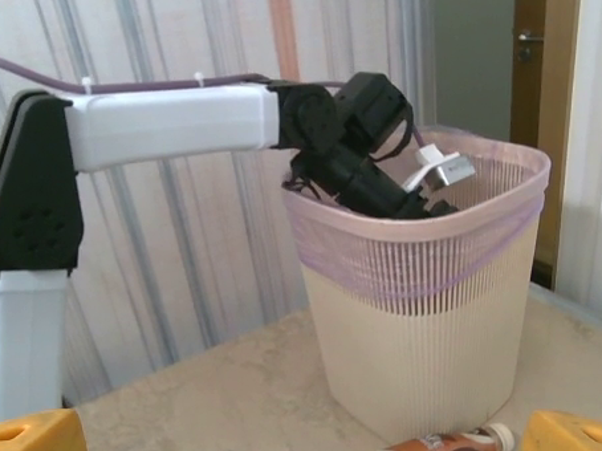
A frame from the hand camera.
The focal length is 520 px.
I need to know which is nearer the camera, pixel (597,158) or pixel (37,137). pixel (37,137)
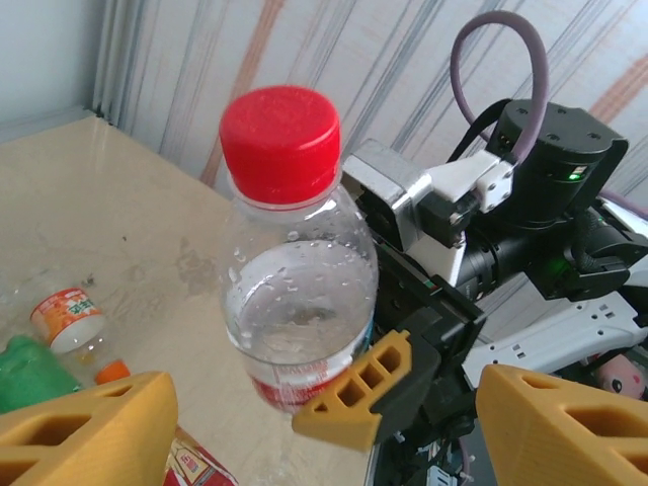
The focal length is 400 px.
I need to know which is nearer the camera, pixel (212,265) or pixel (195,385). pixel (195,385)
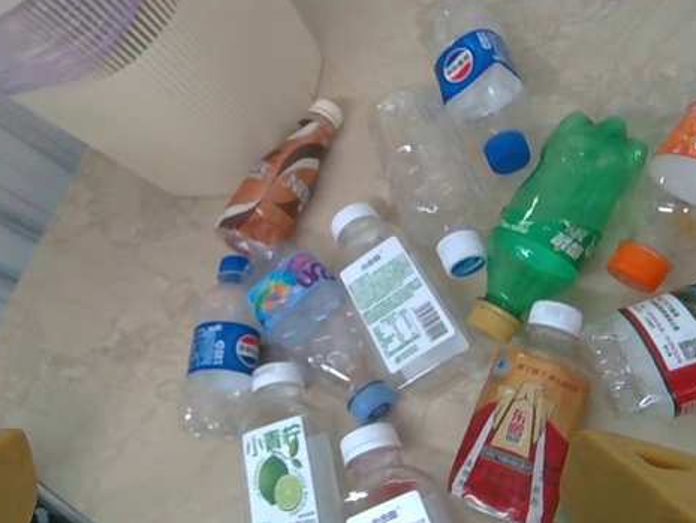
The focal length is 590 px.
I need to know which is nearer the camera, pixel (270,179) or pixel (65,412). pixel (270,179)
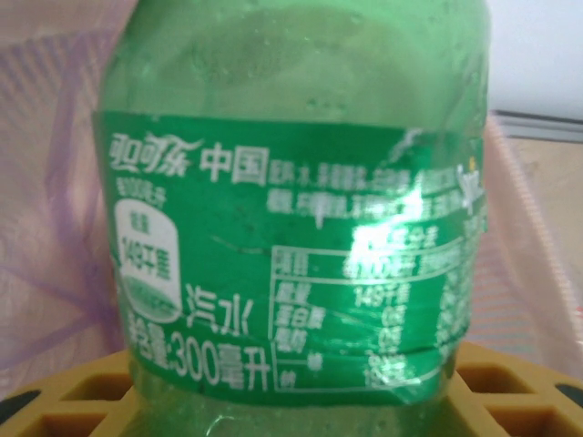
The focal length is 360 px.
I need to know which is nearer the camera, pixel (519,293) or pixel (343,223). pixel (343,223)
